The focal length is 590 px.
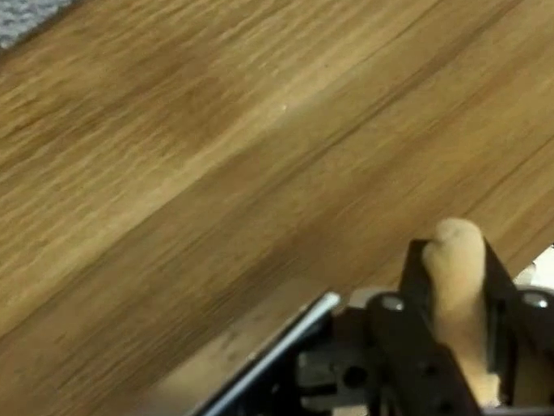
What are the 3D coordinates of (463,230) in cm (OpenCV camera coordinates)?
(5.0, 0.6, 15.6)

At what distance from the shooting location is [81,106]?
17.2 cm

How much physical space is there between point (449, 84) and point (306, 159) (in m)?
0.07

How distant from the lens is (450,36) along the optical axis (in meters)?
0.22

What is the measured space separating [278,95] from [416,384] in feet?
0.41

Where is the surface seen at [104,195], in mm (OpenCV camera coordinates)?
(-51, -4, 185)

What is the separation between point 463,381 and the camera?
92 millimetres

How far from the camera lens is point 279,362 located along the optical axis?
10.8 centimetres

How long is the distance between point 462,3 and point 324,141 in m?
0.07

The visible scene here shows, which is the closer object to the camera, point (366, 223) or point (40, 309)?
point (40, 309)

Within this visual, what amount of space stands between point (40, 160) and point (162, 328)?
0.07 metres

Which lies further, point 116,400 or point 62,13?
point 116,400

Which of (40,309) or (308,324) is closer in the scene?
(308,324)

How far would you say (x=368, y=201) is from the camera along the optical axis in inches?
9.13

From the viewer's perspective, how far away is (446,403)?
3.40 inches

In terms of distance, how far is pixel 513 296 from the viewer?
0.12 meters

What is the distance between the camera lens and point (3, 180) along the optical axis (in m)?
0.17
